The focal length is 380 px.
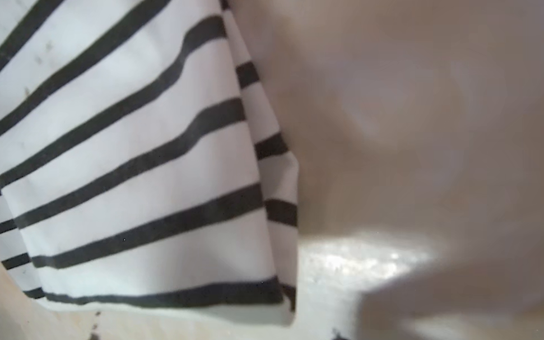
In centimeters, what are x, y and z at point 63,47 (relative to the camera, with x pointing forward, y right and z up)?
(10.1, -6.1, 3.4)

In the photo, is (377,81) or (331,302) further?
(331,302)

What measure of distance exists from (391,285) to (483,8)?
0.192ft

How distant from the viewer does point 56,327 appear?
0.799 ft

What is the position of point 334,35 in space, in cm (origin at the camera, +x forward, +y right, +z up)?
(8.2, 1.3, 2.7)

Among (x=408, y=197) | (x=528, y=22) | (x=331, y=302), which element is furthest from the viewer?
(x=331, y=302)

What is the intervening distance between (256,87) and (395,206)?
4.1cm

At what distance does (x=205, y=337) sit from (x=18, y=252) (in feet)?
0.384

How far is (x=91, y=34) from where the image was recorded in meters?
0.095

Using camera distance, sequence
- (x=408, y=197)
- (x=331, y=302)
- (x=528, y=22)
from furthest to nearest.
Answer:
(x=331, y=302) → (x=408, y=197) → (x=528, y=22)

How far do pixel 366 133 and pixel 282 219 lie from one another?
0.032 meters

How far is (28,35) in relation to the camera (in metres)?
0.107

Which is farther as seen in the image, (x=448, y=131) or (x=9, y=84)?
(x=9, y=84)

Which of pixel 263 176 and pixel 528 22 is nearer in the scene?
pixel 528 22

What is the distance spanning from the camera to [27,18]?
0.343 ft

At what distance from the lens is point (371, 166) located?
0.088 metres

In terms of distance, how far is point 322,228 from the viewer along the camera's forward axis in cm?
10.1

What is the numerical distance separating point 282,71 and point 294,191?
29 mm

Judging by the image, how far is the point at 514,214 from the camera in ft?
0.252

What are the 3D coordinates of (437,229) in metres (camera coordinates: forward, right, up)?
(0.085, 0.034, -0.011)

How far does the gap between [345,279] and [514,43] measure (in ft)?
0.202

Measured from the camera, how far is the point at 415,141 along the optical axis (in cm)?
8.1

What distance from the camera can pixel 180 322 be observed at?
15.3cm
